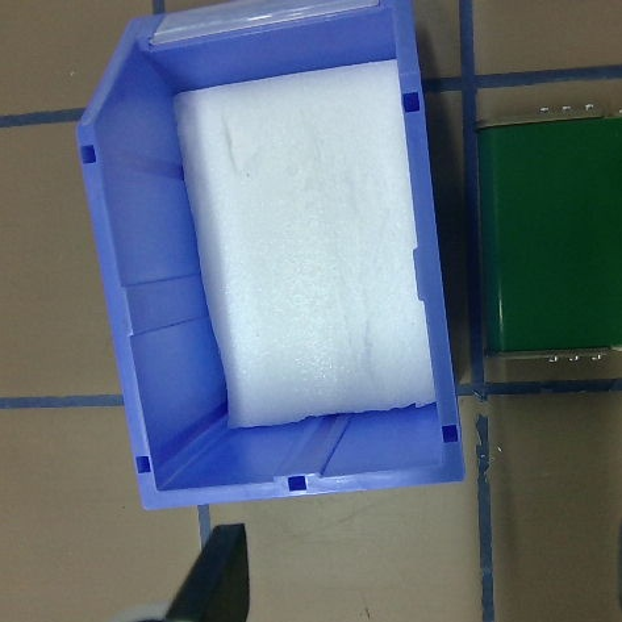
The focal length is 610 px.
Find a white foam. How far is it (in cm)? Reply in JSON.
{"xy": [296, 167], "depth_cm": 45.2}
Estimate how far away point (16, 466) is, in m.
0.54
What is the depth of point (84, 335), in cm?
51.9
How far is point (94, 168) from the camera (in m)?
0.36
